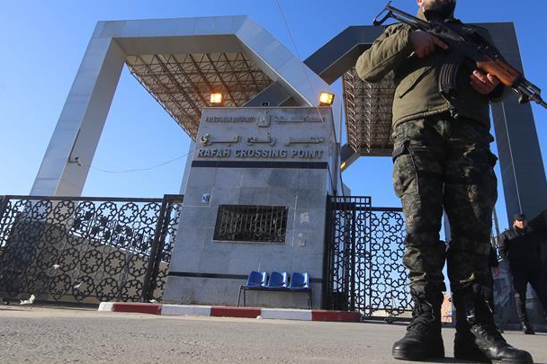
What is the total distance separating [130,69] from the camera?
14.7 metres

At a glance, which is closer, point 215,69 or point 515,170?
point 515,170

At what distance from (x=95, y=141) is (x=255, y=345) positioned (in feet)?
34.6

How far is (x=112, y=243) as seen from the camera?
8364 millimetres

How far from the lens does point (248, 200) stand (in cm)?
778

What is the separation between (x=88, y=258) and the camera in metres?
8.32

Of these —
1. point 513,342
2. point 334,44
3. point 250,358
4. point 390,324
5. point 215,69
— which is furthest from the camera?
point 215,69

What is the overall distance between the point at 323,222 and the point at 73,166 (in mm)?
6676

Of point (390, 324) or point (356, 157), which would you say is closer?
point (390, 324)

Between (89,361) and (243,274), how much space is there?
20.6ft

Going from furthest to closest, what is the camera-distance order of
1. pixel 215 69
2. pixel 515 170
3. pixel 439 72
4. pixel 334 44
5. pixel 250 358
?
pixel 215 69, pixel 334 44, pixel 515 170, pixel 439 72, pixel 250 358

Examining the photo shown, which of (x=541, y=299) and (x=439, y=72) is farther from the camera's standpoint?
(x=541, y=299)

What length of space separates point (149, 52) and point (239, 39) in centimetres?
330

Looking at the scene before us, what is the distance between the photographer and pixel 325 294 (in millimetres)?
6990

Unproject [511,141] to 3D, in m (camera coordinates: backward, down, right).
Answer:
(-7.83, -0.88, 5.18)

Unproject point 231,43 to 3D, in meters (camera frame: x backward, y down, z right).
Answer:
(-11.11, -3.98, -1.16)

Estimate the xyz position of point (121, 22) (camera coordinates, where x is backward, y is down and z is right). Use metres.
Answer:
(-11.76, -4.72, -4.41)

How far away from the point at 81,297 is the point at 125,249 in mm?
1155

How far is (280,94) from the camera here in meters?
9.13

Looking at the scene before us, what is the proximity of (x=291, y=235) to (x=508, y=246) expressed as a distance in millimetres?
3641

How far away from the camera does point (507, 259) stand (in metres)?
5.34

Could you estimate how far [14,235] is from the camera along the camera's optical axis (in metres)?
9.14

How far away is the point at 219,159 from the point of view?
8.32m
